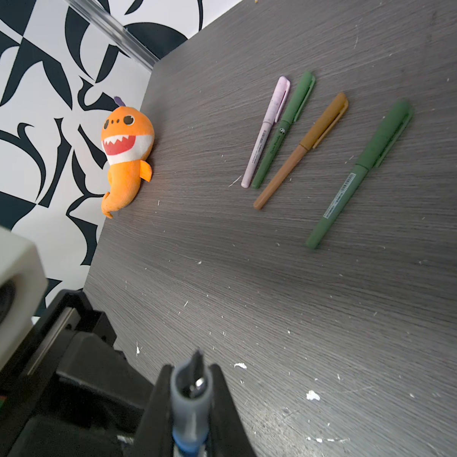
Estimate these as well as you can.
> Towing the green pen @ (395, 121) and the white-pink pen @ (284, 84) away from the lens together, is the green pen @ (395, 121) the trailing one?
Yes
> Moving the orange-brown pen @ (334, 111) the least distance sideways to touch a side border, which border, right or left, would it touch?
Right
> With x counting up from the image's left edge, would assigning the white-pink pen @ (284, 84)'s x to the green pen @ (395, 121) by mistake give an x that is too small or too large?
Too small
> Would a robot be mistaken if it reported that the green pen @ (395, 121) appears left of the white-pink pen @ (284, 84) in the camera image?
Yes
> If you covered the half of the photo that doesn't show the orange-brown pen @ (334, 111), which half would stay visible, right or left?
Right
